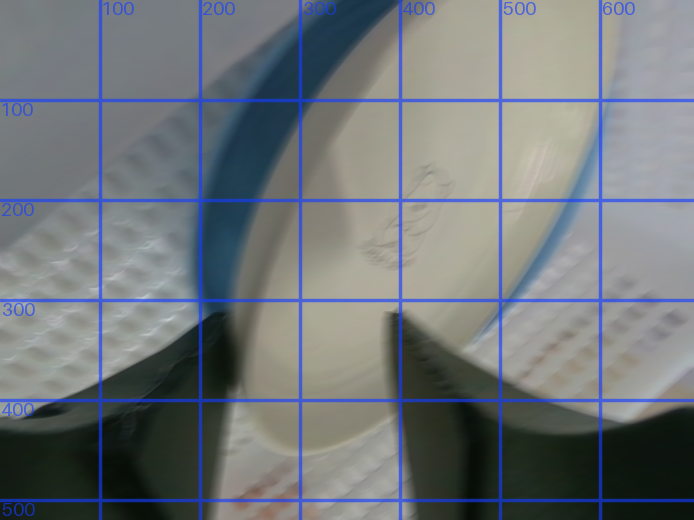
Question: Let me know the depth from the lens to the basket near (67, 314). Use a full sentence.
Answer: From the lens, the basket near (67, 314) is about 0.168 m away.

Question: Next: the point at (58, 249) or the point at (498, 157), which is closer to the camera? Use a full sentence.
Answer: In the comparison between the point at (58, 249) and the point at (498, 157), the closer to the camera is the point at (58, 249).

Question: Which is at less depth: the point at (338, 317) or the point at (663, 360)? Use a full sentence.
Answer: Of the point at (338, 317) and the point at (663, 360), the shallower in depth is the point at (338, 317).

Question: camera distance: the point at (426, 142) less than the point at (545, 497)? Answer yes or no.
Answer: No.

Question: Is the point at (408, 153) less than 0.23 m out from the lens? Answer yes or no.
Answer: Yes.

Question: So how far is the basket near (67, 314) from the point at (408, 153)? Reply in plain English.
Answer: Straight-line distance, the basket near (67, 314) to the point at (408, 153): 0.137 m.

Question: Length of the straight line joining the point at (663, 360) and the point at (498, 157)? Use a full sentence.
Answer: The real-world distance between the point at (663, 360) and the point at (498, 157) is approximately 0.142 m.

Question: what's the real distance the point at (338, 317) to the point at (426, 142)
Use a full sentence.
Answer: The point at (426, 142) lies at a distance from the point at (338, 317) of about 0.070 m.

